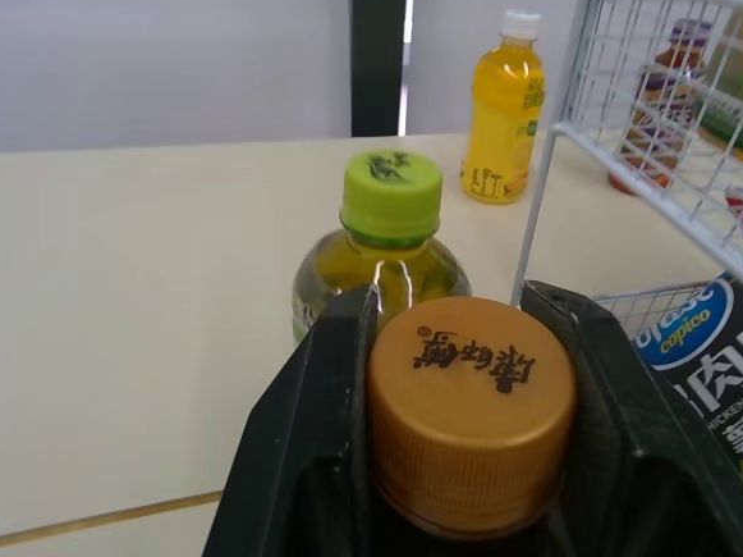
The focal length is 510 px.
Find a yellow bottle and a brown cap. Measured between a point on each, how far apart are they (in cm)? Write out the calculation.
Yellow bottle: pixel (507, 110), depth: about 41.6 cm
Brown cap: pixel (469, 410), depth: about 6.5 cm
Gap across the image: about 15.5 cm
Depth gap = 41.6 - 6.5 = 35.1 cm
Total distance = sqrt(gap across the image^2 + depth gap^2) = sqrt(15.5^2 + 35.1^2) = 38.4 cm
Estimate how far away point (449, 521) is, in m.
0.065
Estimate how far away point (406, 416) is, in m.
0.064
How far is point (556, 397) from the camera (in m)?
0.068
